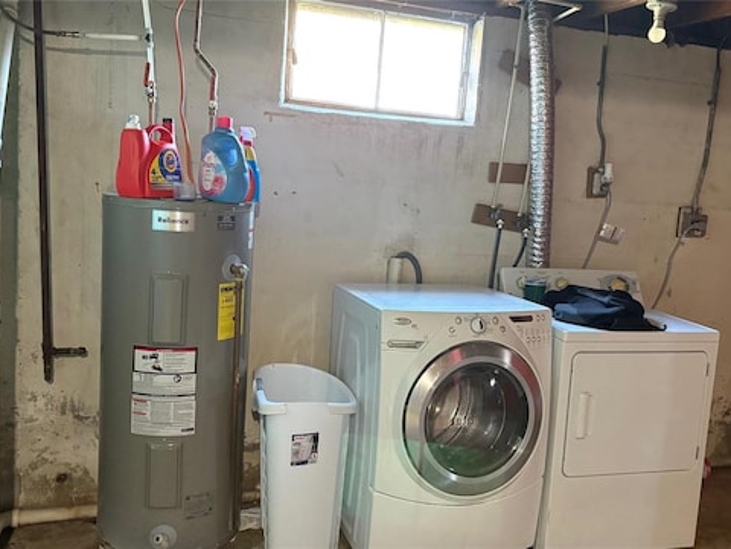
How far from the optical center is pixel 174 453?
2.24m

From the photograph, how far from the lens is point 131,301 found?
85.2 inches

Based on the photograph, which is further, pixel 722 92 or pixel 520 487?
pixel 722 92

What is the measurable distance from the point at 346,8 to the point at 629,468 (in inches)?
79.1

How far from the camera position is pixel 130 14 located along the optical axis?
8.28 ft

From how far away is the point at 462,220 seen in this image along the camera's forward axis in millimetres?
2965

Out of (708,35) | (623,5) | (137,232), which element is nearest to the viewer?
(137,232)

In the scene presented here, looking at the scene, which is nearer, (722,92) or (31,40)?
(31,40)

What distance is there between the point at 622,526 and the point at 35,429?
2115 millimetres

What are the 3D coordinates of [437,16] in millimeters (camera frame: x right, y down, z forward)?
(290, -1034, 2876)

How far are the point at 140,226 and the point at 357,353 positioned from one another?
0.81m

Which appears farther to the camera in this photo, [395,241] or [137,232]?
[395,241]

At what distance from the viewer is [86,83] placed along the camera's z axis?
2516 millimetres

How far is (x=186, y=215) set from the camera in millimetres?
2112

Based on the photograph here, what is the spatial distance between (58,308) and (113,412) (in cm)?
55

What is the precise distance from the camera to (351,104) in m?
2.85

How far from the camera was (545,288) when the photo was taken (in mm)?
2796

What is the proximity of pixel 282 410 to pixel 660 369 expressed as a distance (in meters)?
1.30

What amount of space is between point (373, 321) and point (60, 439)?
1.27 metres

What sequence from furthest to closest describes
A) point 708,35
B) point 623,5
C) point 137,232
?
point 708,35, point 623,5, point 137,232

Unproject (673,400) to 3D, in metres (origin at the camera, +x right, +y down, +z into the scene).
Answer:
(1.09, 0.44, 2.48)

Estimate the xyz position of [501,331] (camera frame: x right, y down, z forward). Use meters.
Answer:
(0.43, 0.18, 2.28)

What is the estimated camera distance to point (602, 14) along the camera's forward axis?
2686mm
